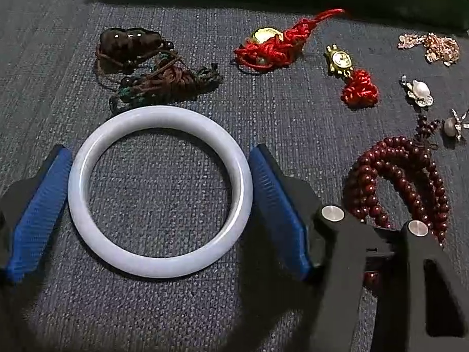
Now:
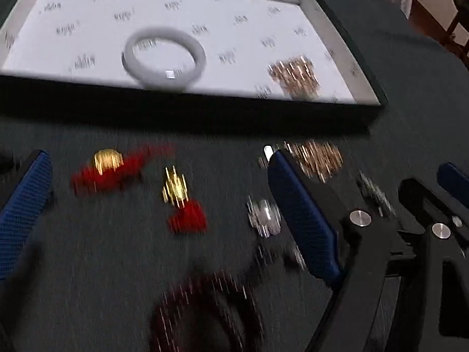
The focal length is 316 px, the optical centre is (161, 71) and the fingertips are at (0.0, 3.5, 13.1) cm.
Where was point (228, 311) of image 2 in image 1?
[406, 178]
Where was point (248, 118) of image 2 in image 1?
[380, 2]
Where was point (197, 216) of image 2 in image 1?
[369, 88]
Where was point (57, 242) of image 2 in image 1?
[234, 115]
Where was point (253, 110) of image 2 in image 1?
out of view
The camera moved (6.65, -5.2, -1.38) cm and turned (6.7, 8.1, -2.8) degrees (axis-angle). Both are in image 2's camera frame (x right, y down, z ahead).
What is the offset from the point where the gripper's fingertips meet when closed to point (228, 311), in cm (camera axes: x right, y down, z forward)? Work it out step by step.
Same point in image 1: (406, 178)
Lens distortion: too large to triangulate
Estimated depth ≈ 12.8 cm
Right of the camera ≈ 3.5 cm
Down from the camera ≈ 12.6 cm
From the fingertips = (right, down, depth) − fingertips = (3.5, 12.6, 12.8) − (0.0, 3.5, 13.1) = (3.5, 9.1, -0.3) cm
Between the fingers? no
